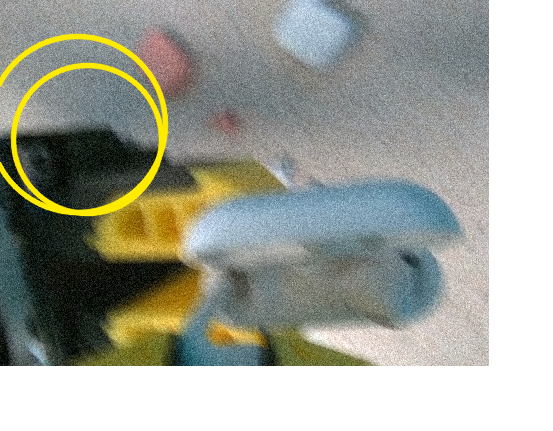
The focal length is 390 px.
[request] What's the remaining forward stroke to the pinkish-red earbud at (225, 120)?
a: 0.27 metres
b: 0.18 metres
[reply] a
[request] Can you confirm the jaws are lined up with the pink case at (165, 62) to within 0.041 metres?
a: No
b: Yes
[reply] a
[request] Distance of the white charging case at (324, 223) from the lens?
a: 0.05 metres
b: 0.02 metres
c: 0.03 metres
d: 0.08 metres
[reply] d
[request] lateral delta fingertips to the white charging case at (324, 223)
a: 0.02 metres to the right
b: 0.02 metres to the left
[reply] a
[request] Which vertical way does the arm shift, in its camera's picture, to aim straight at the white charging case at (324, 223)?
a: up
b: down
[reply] a
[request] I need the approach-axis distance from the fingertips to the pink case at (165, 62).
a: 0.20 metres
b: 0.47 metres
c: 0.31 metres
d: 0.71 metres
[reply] c
